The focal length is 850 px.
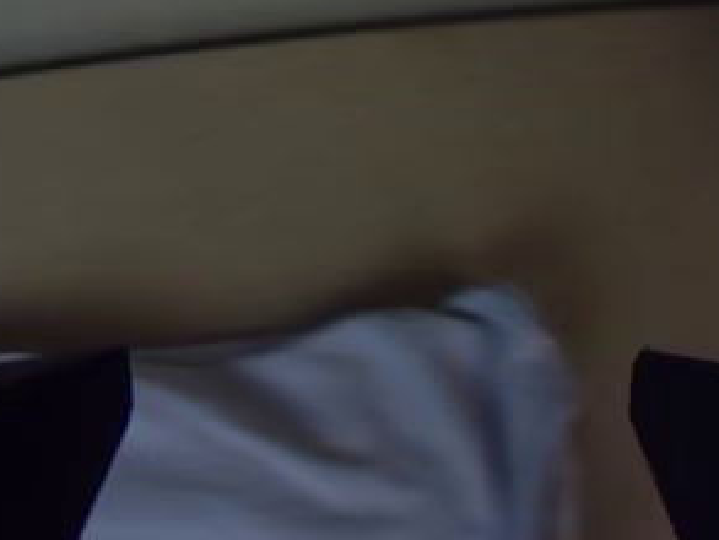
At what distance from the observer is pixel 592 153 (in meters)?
0.52

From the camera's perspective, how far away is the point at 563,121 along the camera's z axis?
20.71 inches

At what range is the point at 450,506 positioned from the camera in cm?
40.8

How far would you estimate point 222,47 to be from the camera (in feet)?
1.63

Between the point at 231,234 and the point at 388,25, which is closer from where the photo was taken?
the point at 231,234

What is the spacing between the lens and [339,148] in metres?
0.49

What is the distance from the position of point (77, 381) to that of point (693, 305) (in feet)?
1.52

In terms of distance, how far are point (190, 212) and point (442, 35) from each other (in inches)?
8.14

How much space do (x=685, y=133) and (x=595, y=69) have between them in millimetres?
76

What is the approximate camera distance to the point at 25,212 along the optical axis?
0.43 m

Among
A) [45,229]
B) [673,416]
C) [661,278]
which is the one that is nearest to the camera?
[673,416]

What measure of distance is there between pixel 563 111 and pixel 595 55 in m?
0.06

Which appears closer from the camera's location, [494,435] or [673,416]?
[673,416]

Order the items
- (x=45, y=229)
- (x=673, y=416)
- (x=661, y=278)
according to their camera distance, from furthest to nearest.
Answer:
(x=661, y=278) > (x=45, y=229) > (x=673, y=416)

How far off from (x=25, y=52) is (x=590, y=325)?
0.36 meters

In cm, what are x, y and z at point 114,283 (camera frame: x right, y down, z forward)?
(-12.6, 0.9, 42.7)

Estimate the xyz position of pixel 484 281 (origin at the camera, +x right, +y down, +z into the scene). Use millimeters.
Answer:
(70, 7, 473)

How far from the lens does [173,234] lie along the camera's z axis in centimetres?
44.4

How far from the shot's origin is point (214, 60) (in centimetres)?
49.0

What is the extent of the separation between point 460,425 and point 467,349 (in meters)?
0.04

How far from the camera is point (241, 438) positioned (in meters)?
0.40

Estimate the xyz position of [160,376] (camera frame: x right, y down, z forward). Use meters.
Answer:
(-0.097, 0.054, 0.407)
